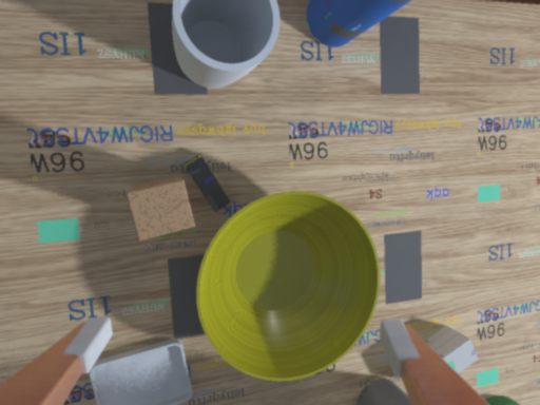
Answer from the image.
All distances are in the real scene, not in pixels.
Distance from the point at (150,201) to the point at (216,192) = 11 cm
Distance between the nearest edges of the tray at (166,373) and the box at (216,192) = 12 cm
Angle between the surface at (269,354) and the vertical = 34 deg
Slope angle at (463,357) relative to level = 0 deg
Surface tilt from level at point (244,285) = 1 deg
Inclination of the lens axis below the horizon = 73 deg
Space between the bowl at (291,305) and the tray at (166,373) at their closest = 5 cm
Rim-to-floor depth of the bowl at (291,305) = 5 cm
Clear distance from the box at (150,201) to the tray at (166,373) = 11 cm
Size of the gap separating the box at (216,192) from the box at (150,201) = 1 cm
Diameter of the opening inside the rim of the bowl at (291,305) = 15 cm
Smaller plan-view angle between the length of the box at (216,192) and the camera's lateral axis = 58 deg
